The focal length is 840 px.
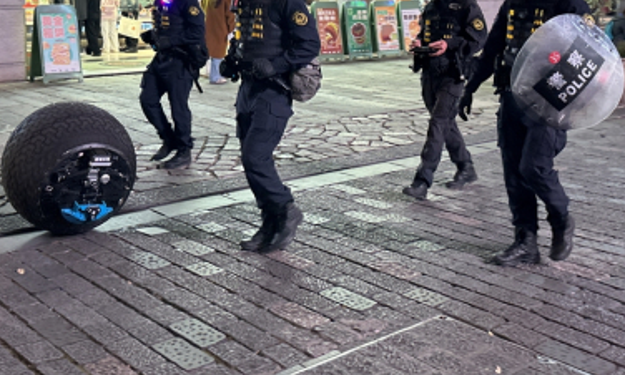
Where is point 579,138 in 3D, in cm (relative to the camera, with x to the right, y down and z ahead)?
(297, -56, 957)

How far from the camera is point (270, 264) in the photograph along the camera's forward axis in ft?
17.0

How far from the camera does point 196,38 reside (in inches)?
300

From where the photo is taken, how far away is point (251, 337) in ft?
13.5

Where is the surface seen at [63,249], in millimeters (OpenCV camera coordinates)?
(-1606, 404, 5335)

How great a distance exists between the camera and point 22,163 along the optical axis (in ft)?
17.1

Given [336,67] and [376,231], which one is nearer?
[376,231]

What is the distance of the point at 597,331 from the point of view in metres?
4.34

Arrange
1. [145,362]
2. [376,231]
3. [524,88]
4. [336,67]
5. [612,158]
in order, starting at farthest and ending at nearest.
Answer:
[336,67], [612,158], [376,231], [524,88], [145,362]

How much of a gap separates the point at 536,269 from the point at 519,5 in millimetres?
1626

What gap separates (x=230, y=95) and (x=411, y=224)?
22.6 ft

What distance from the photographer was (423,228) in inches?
238

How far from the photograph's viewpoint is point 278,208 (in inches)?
213

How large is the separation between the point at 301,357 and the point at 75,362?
3.39 feet

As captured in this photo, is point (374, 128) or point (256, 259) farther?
point (374, 128)

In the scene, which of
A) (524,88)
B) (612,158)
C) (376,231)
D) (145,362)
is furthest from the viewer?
(612,158)

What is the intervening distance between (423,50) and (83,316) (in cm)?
375

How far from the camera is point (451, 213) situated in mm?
6495

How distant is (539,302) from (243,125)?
7.04ft

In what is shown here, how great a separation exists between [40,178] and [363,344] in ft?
7.84

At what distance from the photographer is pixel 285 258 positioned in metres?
5.32

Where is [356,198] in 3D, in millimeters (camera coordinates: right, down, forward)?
(352, 85, 6816)

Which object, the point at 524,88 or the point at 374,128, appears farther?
the point at 374,128
